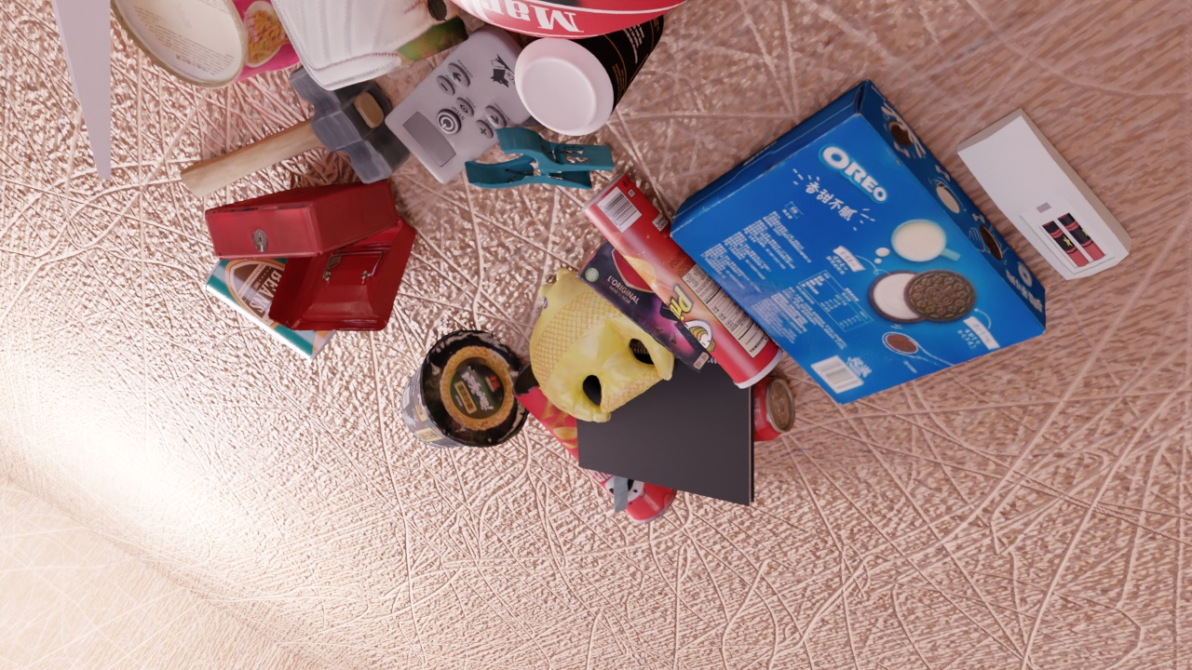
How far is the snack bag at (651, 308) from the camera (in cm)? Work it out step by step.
Edges: (591, 256), (702, 367)
Physical size ≈ 14.6 cm
Size in pixels = √((702 - 591)² + (367 - 256)²) = 157 px
Focal length ≈ 850 px
Depth = focal length × physical size / size in pixels = 850 × 14.6 / 157 = 79.0 cm
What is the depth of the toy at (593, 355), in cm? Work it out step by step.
Edges: (550, 280), (668, 380)
Physical size ≈ 15.6 cm
Size in pixels = √((668 - 550)² + (380 - 280)²) = 155 px
Depth = focal length × physical size / size in pixels = 850 × 15.6 / 155 = 85.5 cm
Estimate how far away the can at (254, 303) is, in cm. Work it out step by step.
Edges: (219, 261), (330, 337)
Physical size ≈ 15.8 cm
Size in pixels = √((330 - 219)² + (337 - 261)²) = 135 px
Depth = focal length × physical size / size in pixels = 850 × 15.8 / 135 = 99.5 cm
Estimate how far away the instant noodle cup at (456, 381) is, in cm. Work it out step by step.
Edges: (402, 410), (527, 411)
Physical size ≈ 14.6 cm
Size in pixels = √((527 - 402)² + (411 - 410)²) = 125 px
Depth = focal length × physical size / size in pixels = 850 × 14.6 / 125 = 99.3 cm
